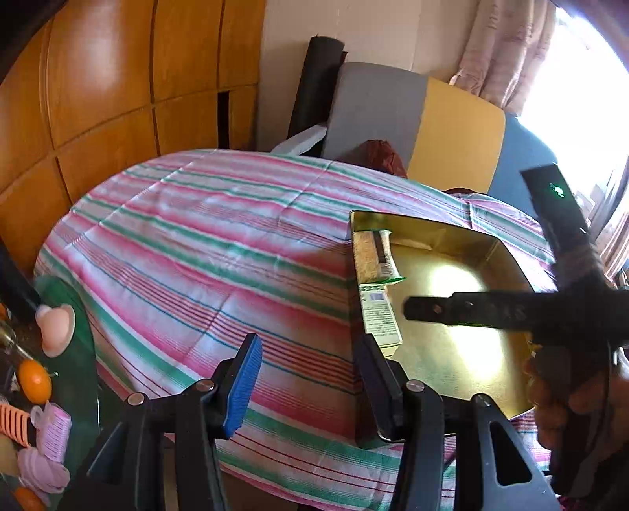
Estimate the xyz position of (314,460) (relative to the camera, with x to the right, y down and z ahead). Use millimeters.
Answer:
(4, 151, 153)

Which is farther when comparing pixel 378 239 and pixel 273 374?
pixel 378 239

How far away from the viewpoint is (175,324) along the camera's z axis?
0.23 metres

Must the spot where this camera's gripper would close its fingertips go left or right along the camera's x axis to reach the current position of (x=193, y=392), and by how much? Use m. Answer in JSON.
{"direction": "left", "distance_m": 0.040}

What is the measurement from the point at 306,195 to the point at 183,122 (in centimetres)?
74.0

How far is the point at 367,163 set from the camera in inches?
35.19

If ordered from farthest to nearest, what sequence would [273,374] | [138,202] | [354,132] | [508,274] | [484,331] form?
[354,132] > [138,202] > [508,274] > [484,331] > [273,374]

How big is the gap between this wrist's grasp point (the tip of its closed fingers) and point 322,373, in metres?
0.10

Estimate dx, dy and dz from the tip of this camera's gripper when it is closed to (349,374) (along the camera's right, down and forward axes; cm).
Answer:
(3.8, 5.9, 8.2)

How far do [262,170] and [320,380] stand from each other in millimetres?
460

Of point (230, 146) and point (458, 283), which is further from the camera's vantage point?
point (230, 146)

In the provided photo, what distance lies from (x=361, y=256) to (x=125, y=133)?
804 mm

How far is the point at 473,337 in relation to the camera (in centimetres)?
24.5

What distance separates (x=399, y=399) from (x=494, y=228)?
58.0 centimetres

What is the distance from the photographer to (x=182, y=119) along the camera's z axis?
71.9 cm

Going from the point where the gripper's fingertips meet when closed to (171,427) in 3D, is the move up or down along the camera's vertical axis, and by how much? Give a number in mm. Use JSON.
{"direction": "down", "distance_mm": 18}

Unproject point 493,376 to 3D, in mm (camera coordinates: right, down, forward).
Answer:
(219, 121, 207)

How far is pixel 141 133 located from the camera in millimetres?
565

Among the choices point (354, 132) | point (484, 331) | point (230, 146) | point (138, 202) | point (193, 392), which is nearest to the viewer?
point (193, 392)

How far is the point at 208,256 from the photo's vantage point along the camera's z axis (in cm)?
30.5

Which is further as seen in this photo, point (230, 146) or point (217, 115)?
point (230, 146)

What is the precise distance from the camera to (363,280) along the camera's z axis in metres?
0.26

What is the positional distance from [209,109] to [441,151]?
102.2 cm

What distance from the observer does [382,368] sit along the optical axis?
8.7 cm

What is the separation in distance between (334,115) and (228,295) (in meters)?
0.97

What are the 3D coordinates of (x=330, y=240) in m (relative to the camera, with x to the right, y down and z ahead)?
(0.032, -0.049, 0.349)

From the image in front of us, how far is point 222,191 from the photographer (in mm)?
429
